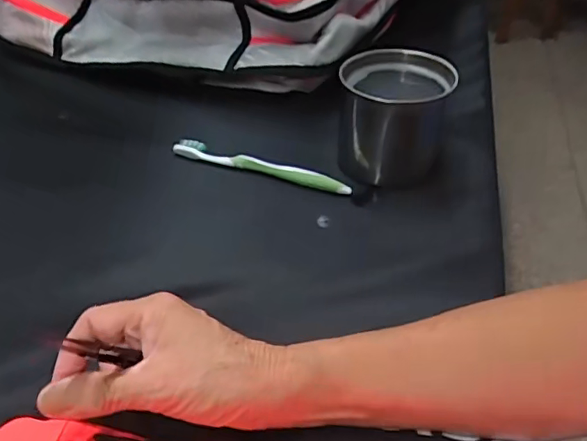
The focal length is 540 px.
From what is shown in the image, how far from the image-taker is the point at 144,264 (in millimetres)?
442

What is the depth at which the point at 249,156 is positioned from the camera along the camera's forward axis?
0.527m

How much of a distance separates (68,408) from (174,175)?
1.002 feet

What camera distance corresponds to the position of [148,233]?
1.529 ft

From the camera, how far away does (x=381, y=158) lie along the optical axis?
50.7cm

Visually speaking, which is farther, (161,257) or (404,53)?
(404,53)

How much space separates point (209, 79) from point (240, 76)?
0.131ft

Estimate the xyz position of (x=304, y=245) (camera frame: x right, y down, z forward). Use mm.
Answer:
(9, 21, 449)

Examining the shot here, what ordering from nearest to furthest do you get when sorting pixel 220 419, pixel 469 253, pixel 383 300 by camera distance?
pixel 220 419, pixel 383 300, pixel 469 253

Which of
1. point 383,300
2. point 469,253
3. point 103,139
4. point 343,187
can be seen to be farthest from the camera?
point 103,139

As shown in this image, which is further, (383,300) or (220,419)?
(383,300)

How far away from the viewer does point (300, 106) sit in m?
0.623

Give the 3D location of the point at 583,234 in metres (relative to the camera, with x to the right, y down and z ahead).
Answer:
(0.919, 0.047, 1.771)

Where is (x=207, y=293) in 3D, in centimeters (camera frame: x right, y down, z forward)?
(-6.7, 5.7, 41.5)

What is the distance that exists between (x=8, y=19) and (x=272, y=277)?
529 millimetres

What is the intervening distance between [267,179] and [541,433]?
313mm

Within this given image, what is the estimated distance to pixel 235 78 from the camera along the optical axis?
0.629m

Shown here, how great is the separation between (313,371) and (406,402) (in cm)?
5.6

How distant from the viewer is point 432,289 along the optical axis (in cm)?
41.9

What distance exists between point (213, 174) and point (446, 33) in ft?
1.800

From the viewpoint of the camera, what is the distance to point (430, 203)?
1.686 feet

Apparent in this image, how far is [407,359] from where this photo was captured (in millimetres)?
302
